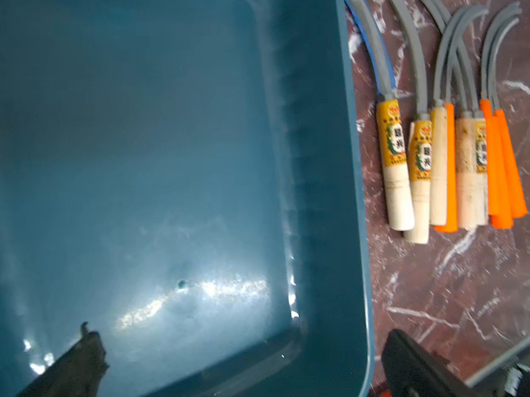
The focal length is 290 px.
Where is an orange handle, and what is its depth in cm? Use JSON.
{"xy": [512, 175], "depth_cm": 39.7}
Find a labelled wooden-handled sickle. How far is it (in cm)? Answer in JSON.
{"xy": [387, 110], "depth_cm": 29.5}
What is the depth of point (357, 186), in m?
0.203
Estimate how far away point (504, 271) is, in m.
0.428
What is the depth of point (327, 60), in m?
0.205
